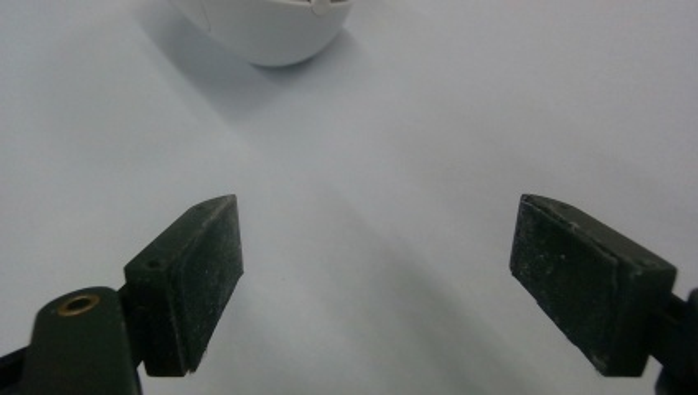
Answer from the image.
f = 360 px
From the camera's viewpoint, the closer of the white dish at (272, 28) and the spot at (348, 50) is the white dish at (272, 28).
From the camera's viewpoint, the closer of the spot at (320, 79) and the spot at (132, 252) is the spot at (132, 252).
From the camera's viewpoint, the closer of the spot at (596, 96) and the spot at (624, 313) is the spot at (624, 313).
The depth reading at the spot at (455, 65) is 7.7 in.
